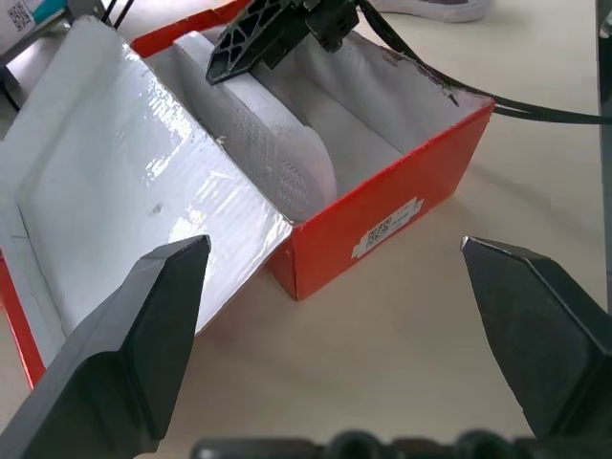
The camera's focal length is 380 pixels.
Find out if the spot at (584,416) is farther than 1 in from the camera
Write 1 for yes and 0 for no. 1
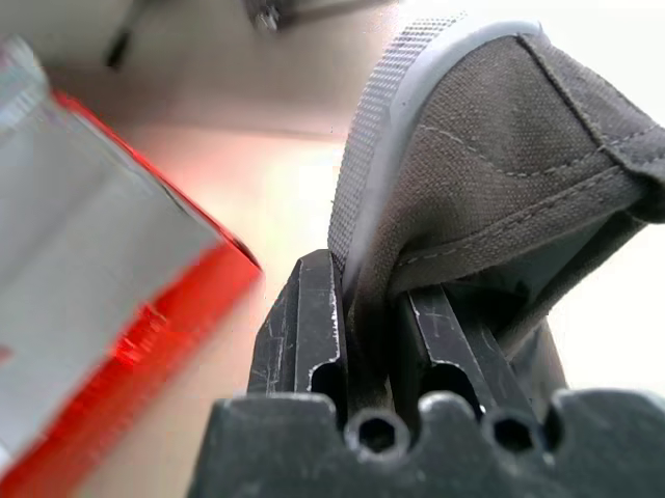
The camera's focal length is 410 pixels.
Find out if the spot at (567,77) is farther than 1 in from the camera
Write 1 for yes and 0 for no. 1
